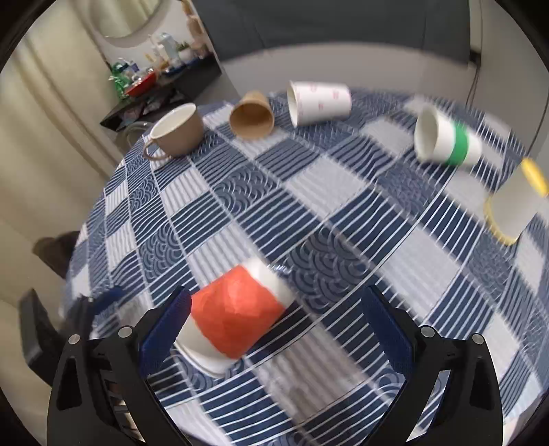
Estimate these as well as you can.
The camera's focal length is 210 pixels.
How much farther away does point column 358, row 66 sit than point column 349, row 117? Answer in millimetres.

343 mm.

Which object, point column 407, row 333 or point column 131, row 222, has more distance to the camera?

Point column 131, row 222.

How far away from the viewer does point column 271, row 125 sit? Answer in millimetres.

303 mm.

